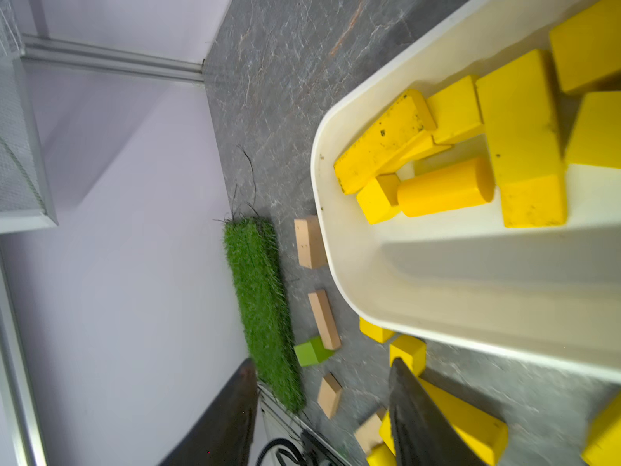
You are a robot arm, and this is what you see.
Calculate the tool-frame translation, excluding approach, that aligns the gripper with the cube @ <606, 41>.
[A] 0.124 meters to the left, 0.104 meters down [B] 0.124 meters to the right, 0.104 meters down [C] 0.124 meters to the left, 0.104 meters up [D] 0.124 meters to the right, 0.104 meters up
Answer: D
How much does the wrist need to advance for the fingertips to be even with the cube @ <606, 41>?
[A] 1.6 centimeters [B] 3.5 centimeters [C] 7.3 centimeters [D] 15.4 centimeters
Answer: C
